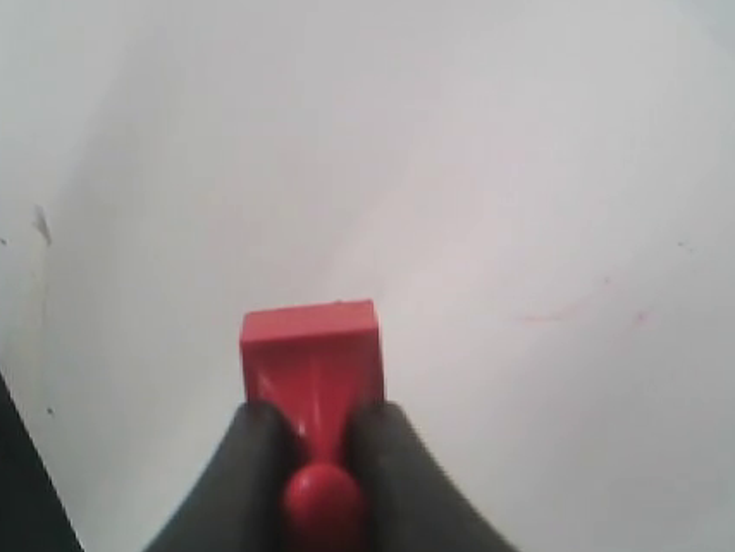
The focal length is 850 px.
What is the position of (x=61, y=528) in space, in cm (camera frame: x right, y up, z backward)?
(-10.8, -9.0, -29.6)

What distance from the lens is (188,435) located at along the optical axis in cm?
23.9

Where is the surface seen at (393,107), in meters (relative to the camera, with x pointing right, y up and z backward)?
(0.006, 0.037, -0.185)

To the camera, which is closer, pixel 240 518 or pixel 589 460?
pixel 240 518

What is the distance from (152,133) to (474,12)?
0.110 meters

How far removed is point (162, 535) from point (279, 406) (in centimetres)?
3.2

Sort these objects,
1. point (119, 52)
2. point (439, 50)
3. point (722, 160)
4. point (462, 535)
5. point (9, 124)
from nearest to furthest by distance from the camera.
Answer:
point (462, 535)
point (722, 160)
point (439, 50)
point (119, 52)
point (9, 124)

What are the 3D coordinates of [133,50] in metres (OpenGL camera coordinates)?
(-0.069, 0.067, -0.247)

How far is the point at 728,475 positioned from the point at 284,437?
7.7 centimetres

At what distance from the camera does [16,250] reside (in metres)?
0.299

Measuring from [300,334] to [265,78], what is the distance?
112 mm

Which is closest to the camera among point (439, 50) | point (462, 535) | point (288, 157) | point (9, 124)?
point (462, 535)

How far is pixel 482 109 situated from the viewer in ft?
0.559

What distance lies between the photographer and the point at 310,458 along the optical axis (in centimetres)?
11.4

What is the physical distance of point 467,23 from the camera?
17.2cm

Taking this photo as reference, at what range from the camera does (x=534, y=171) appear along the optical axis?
16.4cm

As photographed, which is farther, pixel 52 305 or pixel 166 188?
pixel 52 305

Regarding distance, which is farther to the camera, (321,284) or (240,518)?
(321,284)

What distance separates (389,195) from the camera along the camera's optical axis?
0.613 ft

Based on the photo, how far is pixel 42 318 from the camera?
11.41 inches

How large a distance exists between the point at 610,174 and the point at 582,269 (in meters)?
0.018

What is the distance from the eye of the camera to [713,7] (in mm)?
142

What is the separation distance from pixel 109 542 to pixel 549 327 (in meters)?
0.174
